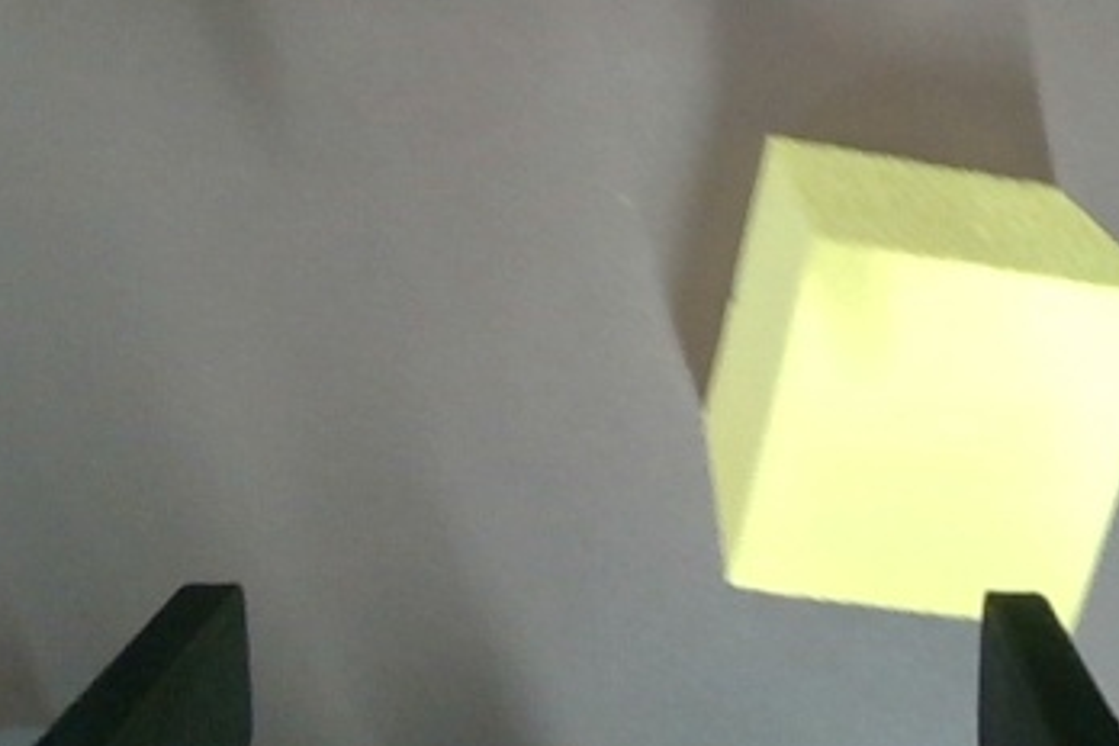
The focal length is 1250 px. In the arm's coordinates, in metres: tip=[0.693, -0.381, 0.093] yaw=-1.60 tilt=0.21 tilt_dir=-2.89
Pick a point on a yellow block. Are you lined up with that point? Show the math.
Yellow block: at (943, 352)
Spot straight below the gripper: (612, 358)
Error right in the picture ≈ 0.053 m
Error up in the picture ≈ 0.026 m
Picture right, in the arm's axes = (cos(yaw), sin(yaw)) = (cos(-1.60), sin(-1.60)) = (-0.029, -1.000)
Picture up, in the arm's axes = (-sin(yaw), cos(yaw)) = (1.000, -0.029)
Move = error right × picture right + error up × picture up = 0.053 × (-0.029, -1.000) + 0.026 × (1.000, -0.029) = (0.024, -0.054) m
Goal = tip + move = (0.693, -0.381) + (0.024, -0.054) = (0.717, -0.435) m
Length of the move = √(0.024² + (-0.054)²) = 0.059 m
Lined up (within 0.02 m)? 0.059 ≥ 0.02, so no
